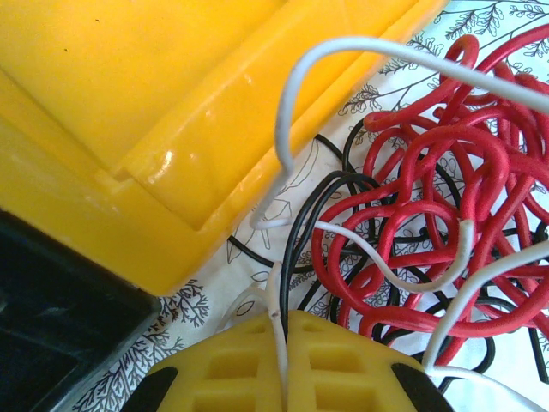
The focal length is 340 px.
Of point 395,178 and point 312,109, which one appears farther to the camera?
point 395,178

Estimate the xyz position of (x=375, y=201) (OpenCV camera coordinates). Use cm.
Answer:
(2.9, -0.2, 10.0)

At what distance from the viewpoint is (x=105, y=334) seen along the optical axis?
2.50 inches

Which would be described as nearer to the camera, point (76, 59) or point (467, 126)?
point (467, 126)

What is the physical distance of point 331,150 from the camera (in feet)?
0.365

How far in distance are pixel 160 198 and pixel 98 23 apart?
0.093 m

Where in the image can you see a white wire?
(276, 305)

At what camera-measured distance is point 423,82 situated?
11.9cm

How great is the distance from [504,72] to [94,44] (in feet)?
0.419

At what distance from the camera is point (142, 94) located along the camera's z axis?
110 millimetres

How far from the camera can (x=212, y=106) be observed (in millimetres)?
66

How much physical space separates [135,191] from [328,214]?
0.176 ft

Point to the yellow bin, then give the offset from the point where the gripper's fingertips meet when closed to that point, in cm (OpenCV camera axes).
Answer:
(129, 86), offset (-5.1, -7.4, 1.7)

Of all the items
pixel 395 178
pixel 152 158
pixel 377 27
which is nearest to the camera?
pixel 152 158

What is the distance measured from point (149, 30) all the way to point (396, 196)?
0.331ft

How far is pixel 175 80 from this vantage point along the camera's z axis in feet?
0.367

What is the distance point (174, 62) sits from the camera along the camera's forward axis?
114 mm

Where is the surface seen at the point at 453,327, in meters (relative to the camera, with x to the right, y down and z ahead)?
(0.039, 0.027, 0.073)

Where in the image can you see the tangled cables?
[429, 198]

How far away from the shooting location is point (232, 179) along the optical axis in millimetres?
72
